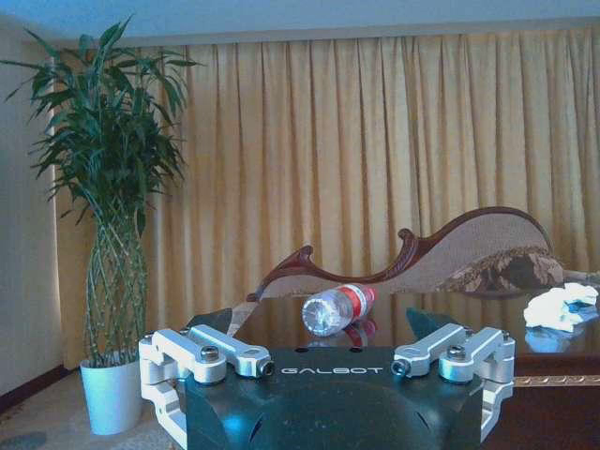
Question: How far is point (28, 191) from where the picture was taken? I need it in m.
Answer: 2.384 m.

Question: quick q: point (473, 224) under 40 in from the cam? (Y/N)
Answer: N.

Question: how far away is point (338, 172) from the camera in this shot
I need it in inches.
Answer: 101.7 in.

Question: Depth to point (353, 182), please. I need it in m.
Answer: 2.580 m.

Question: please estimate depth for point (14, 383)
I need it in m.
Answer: 2.236 m.

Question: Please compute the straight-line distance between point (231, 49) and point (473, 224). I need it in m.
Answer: 2.013 m.

